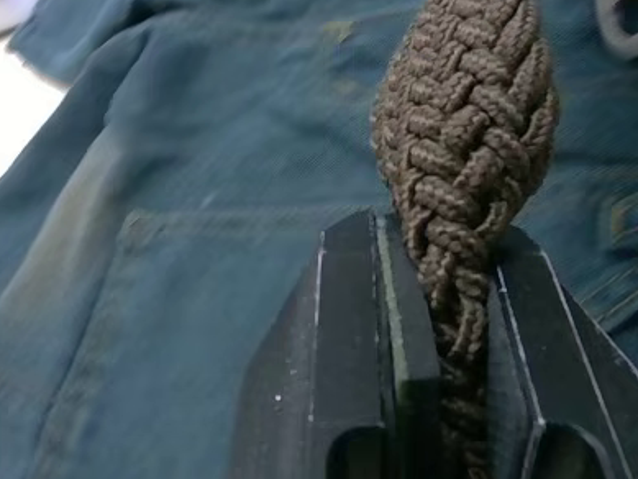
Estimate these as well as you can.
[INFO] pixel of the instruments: no instruments in view
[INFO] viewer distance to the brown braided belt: 0.07 m
